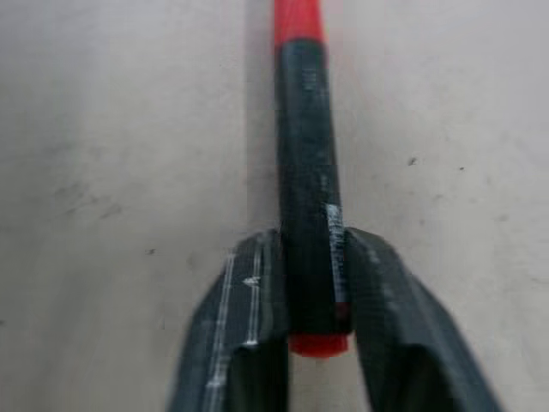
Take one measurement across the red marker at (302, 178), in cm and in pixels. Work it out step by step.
True size ≈ 1.7 cm
Opposite edges: (279, 180), (337, 175)
Size in the image = √((337 − 279)² + (180 − 175)²) = 58 px
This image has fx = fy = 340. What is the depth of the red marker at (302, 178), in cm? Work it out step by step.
Depth = focal length × true size ÷ size in the image = 340 × 1.7 ÷ 58 = 10.0 cm
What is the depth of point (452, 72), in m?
0.129
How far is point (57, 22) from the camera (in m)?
0.117
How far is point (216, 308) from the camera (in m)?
0.065
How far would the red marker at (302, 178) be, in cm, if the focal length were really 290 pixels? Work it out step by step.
Depth = focal length × true size ÷ size in the image = 290 × 1.7 ÷ 58 = 8.5 cm
